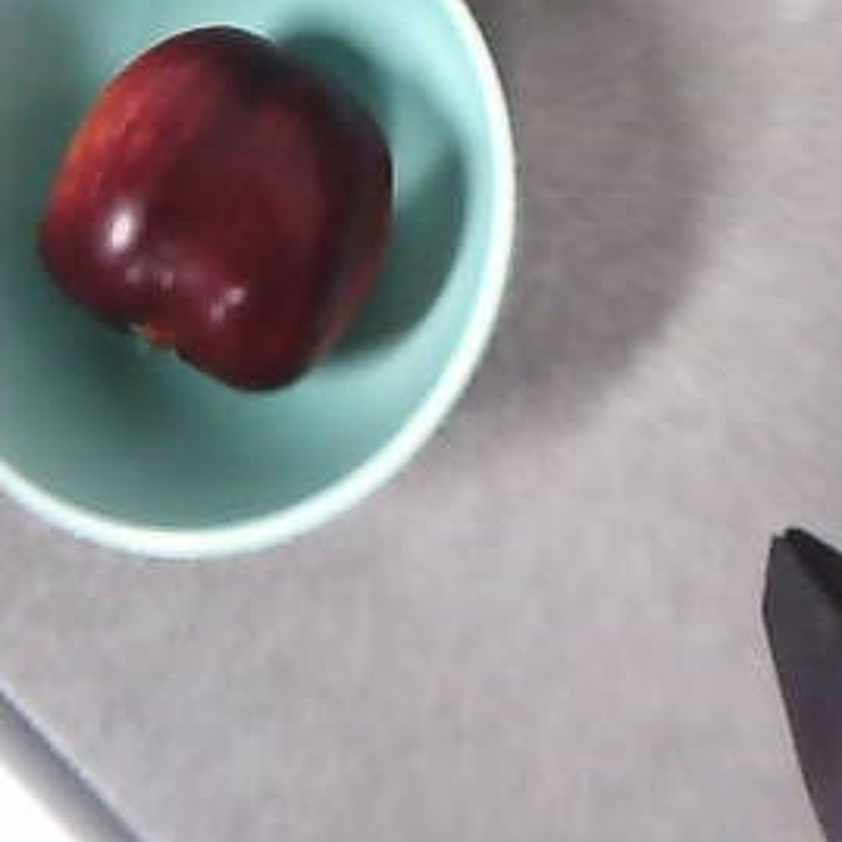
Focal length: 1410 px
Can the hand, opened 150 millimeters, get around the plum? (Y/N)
Y
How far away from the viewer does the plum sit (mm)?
The plum appears at a camera distance of 249 millimeters.
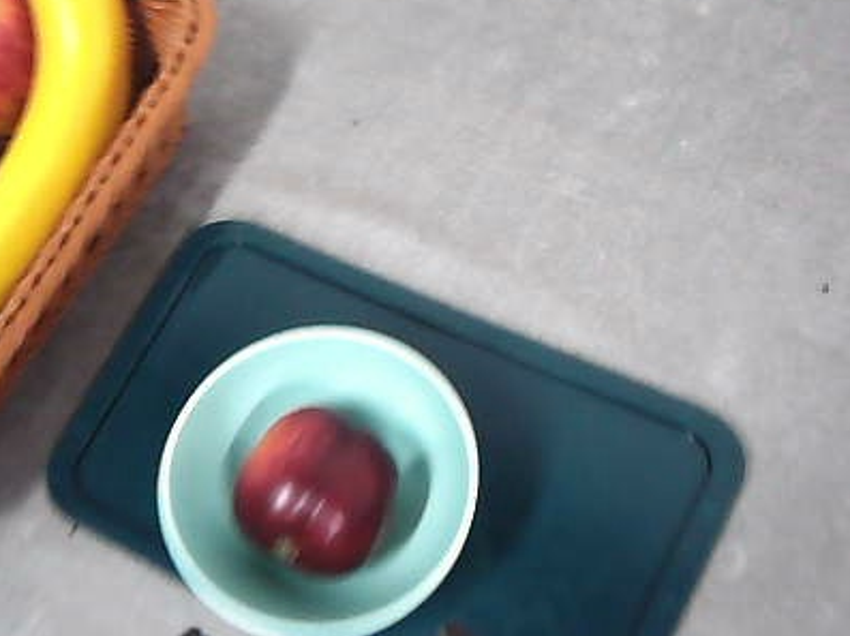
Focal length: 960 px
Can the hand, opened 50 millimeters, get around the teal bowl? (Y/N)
N
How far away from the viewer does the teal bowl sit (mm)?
The teal bowl appears at a camera distance of 372 millimeters.
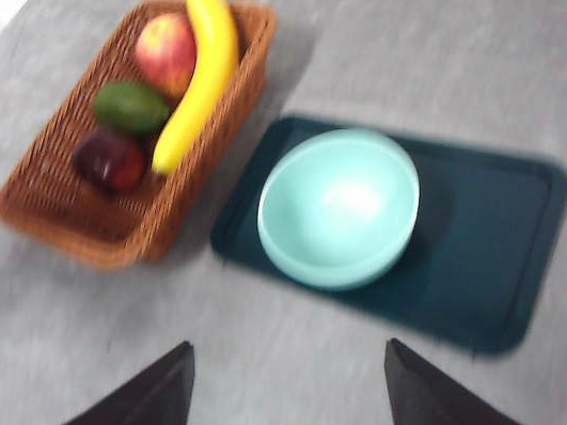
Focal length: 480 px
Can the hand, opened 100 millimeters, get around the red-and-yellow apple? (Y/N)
Y
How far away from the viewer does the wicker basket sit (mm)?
The wicker basket appears at a camera distance of 497 millimeters.
